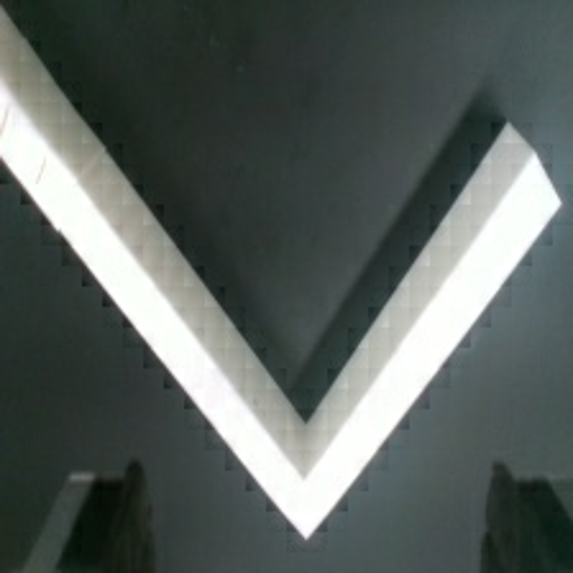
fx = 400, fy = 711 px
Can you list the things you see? White V-shaped bar, dark surface, two gripper fingers
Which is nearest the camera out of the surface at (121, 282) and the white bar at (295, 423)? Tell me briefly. The surface at (121, 282) is closer.
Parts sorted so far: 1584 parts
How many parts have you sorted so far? 1584 parts
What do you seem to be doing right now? Perhaps approaching a white V-shaped piece
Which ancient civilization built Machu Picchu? The Inca
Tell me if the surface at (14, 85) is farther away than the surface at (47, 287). no
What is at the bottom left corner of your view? A dark gripper finger
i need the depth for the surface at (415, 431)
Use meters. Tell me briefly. Depth: 0.26 meters.
